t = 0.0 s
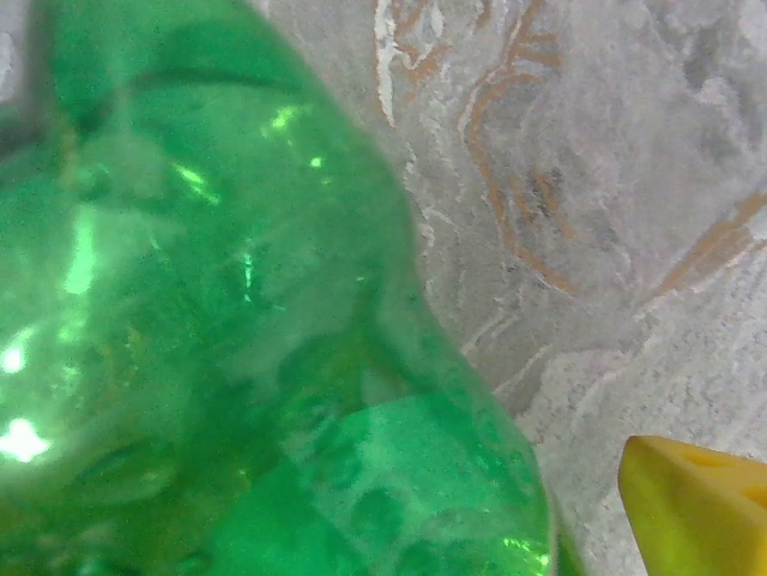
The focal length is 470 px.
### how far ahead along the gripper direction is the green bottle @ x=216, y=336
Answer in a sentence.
The approach depth from the fingertips to the green bottle @ x=216, y=336 is about 0.5 centimeters.

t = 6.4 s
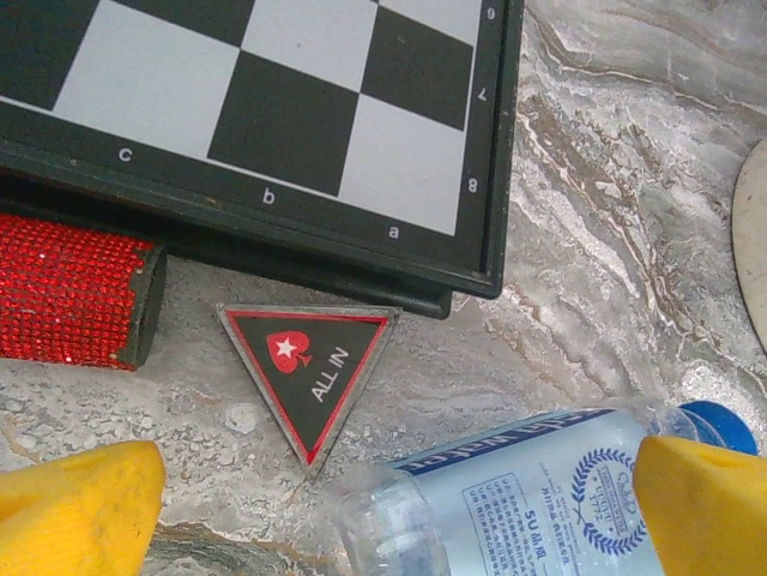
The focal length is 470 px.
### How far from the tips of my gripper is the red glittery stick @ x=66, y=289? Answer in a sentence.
From the end effector fingertips to the red glittery stick @ x=66, y=289 it is 9.3 centimeters.

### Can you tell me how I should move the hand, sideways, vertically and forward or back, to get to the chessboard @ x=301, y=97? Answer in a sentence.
The arm brings its fingertips to the chessboard @ x=301, y=97 by translating the gripper 3.0 centimeters to the left, 6.2 centimeters up and 9.2 centimeters forward.

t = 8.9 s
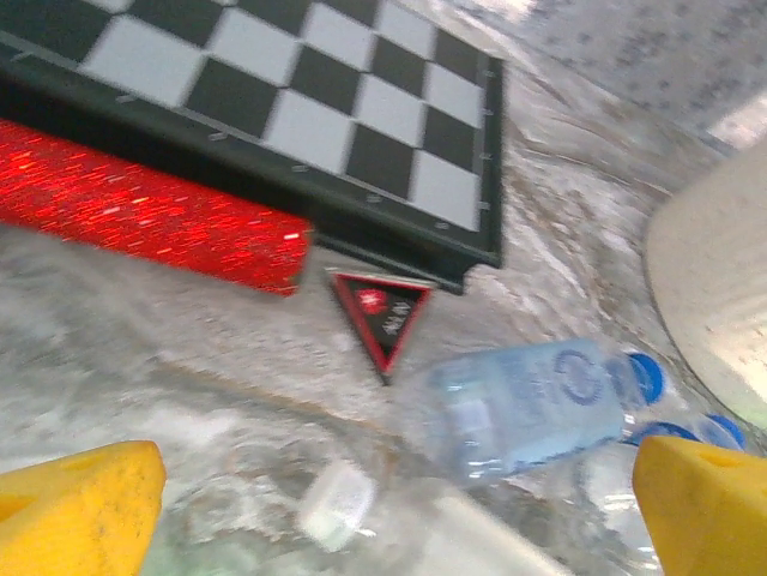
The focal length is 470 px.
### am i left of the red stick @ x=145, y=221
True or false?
False

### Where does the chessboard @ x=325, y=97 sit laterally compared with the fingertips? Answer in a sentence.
The horizontal offset in the image from the tool tip to the chessboard @ x=325, y=97 is 3.8 centimeters to the left.

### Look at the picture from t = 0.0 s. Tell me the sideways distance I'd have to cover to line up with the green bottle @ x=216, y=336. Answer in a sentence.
The left/right displacement of the green bottle @ x=216, y=336 relative to the tool tip is 3.3 centimeters to the left.

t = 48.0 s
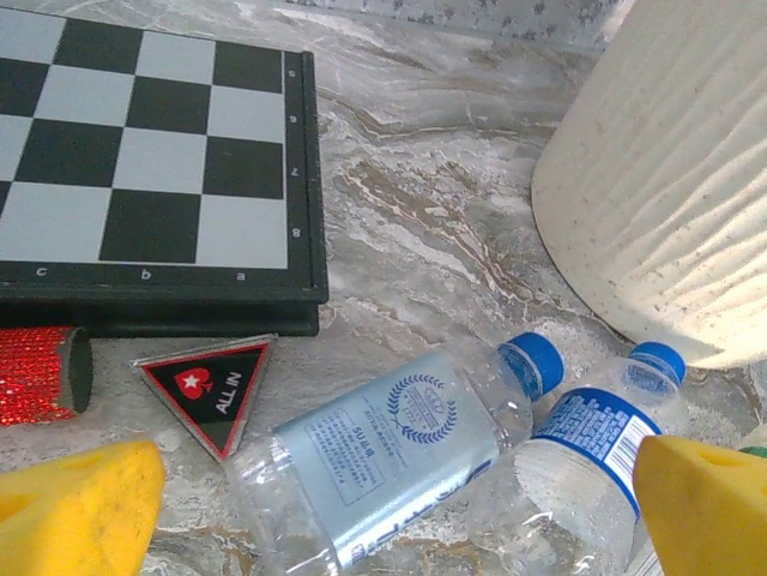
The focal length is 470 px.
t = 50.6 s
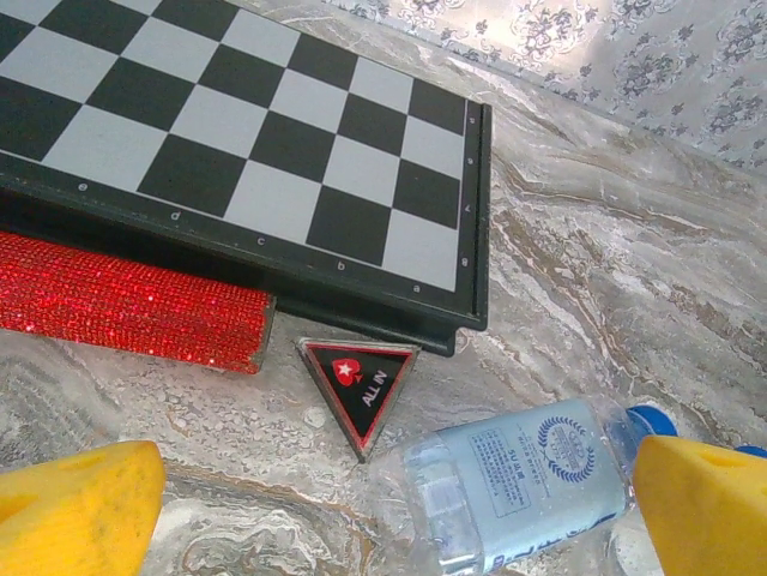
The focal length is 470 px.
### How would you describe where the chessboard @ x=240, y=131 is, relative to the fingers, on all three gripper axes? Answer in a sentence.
Getting the fingertips onto the chessboard @ x=240, y=131 requires moving 8.2 centimeters to the left, 4.0 centimeters up and 19.0 centimeters forward.

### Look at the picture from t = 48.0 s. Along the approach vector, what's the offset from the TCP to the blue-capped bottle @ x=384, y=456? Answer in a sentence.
Ignoring sideways offset, the blue-capped bottle @ x=384, y=456 is ahead of the fingertips along the approach axis by 6.3 centimeters.

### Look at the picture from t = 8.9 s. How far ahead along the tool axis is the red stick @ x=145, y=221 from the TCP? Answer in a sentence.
Depth-wise, along the approach, the red stick @ x=145, y=221 lies in front of the fingers by 11.4 centimeters.

